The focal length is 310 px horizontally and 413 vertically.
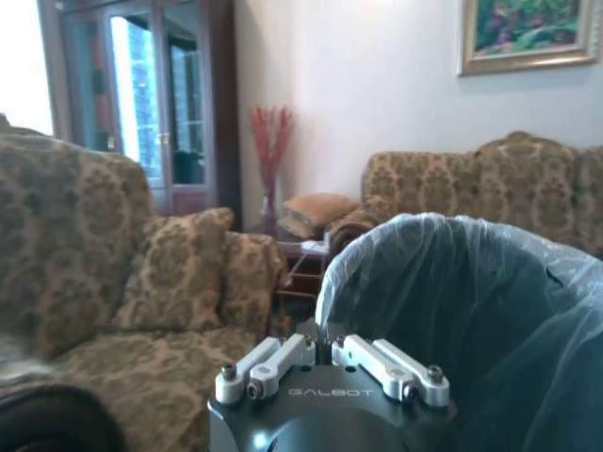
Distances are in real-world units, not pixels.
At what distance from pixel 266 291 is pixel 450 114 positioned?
1819 mm

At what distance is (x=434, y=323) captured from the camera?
0.915ft

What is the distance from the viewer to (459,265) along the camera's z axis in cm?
28.2

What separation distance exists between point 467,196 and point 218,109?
6.259 ft

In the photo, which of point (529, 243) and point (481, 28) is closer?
point (529, 243)

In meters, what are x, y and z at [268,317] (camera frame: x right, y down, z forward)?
(-0.140, 0.264, 1.191)

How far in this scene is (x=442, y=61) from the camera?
7.361 ft

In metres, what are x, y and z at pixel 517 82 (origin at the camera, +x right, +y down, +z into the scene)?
(1.494, -0.759, 2.117)

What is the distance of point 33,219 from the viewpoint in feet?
3.254

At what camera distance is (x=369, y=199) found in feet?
5.906

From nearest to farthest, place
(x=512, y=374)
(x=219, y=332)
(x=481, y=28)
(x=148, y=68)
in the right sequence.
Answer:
(x=512, y=374)
(x=219, y=332)
(x=481, y=28)
(x=148, y=68)

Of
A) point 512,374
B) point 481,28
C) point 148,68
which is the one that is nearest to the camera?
point 512,374

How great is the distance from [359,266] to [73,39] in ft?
11.806

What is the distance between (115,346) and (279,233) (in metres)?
1.381

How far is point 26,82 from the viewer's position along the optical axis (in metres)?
2.728

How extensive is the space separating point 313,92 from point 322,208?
2.838 ft

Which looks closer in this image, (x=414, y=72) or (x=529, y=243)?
(x=529, y=243)

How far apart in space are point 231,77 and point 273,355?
2.774 m

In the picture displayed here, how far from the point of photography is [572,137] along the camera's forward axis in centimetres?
204.8

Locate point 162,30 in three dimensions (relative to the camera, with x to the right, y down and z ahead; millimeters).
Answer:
(-1134, -1183, 2443)

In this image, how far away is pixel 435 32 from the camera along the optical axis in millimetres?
2237

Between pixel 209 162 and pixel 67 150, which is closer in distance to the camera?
pixel 67 150

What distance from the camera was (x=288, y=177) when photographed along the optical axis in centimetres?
269.9
